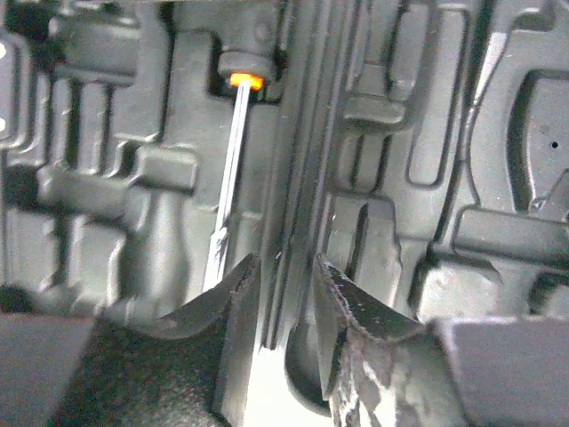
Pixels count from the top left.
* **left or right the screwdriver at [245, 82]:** left
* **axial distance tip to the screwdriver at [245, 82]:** 5.0 centimeters
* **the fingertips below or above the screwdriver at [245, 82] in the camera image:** below
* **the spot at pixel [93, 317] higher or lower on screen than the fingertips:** lower
